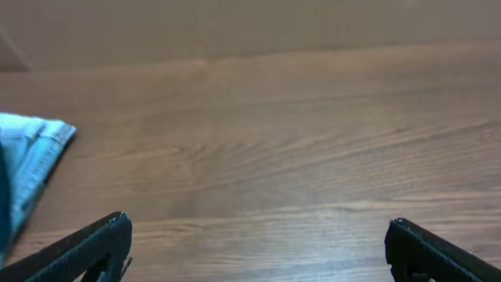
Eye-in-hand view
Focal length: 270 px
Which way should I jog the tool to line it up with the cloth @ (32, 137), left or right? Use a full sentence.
To grasp the cloth, the jaws have to slide left.
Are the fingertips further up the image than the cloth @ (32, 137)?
No.
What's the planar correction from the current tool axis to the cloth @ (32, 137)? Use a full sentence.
The alignment correction needed for the cloth @ (32, 137) in the tool frame is 13.1 in left and 4.2 in down.
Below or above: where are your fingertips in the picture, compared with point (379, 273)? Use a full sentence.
In the picture, the fingertips are above point (379, 273).
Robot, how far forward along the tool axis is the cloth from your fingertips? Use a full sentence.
The approach-axis offset between the TCP and the cloth is 10.9 in.
